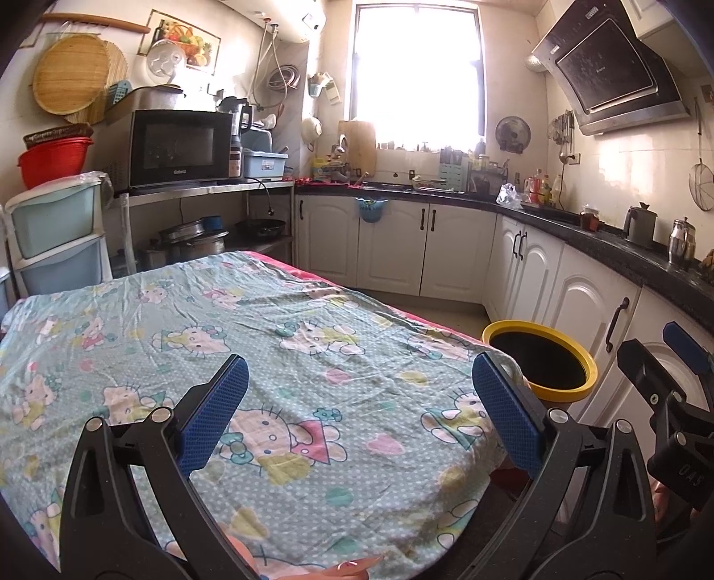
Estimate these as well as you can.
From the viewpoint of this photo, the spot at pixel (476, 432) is 23.6 centimetres away.
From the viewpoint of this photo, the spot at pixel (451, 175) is 189.1 centimetres away.
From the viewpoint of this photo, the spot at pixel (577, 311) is 57.1 centimetres away.
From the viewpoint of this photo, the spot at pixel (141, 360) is 28.6 centimetres away.
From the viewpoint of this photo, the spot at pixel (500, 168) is 172.7 centimetres away.
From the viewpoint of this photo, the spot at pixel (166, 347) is 32.5 centimetres away.
